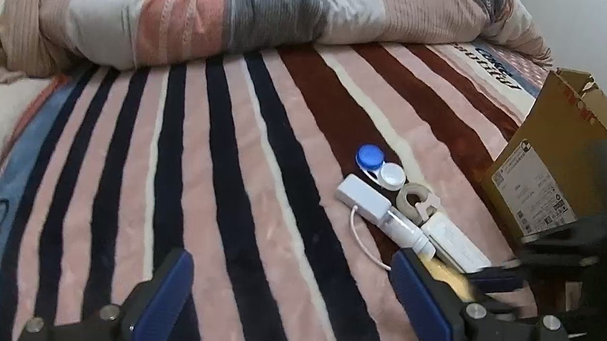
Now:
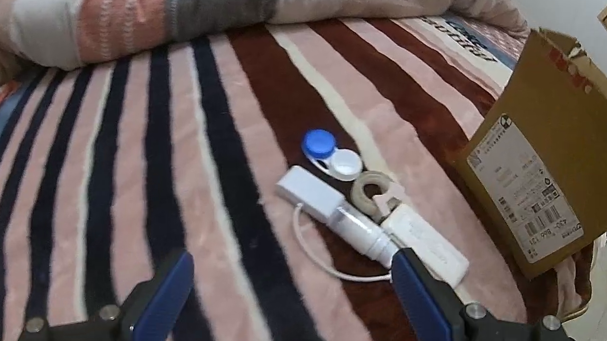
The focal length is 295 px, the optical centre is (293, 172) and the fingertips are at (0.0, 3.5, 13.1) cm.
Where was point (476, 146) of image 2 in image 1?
[500, 166]
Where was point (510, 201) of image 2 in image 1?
[527, 214]
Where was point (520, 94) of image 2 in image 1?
[537, 124]
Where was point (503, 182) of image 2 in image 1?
[521, 197]
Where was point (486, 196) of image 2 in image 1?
[507, 210]
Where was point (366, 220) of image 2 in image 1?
[409, 223]
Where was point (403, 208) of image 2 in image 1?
[439, 216]
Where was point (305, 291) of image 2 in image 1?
[359, 280]
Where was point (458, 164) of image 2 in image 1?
[484, 182]
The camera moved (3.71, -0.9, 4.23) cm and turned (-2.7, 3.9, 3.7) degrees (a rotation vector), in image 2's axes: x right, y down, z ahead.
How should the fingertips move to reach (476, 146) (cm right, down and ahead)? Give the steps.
In image 1: (500, 166)
Lens distortion: too large to triangulate
Estimated depth ≈ 24.8 cm
Right of the camera ≈ 18.0 cm
Down from the camera ≈ -2.5 cm
From the fingertips = (right, down, depth) - fingertips = (18.0, -2.5, 24.8) - (0.0, 3.5, 13.1) = (18.0, -6.0, 11.7) cm
Is that point where the fingertips would close? no
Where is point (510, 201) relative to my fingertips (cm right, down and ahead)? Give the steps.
In image 1: (527, 214)
Lens distortion: too large to triangulate
Estimated depth ≈ 22.0 cm
Right of the camera ≈ 20.4 cm
Down from the camera ≈ 2.7 cm
From the fingertips = (right, down, depth) - fingertips = (20.4, 2.7, 22.0) - (0.0, 3.5, 13.1) = (20.4, -0.8, 8.9) cm
Is that point where the fingertips would close? no
